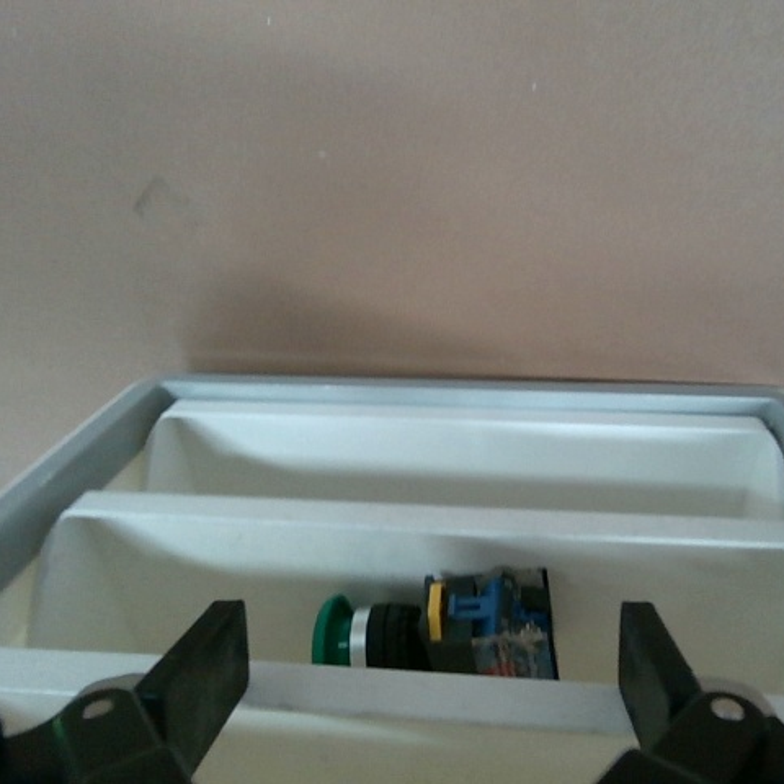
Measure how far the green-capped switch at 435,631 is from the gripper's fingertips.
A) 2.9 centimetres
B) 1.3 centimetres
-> A
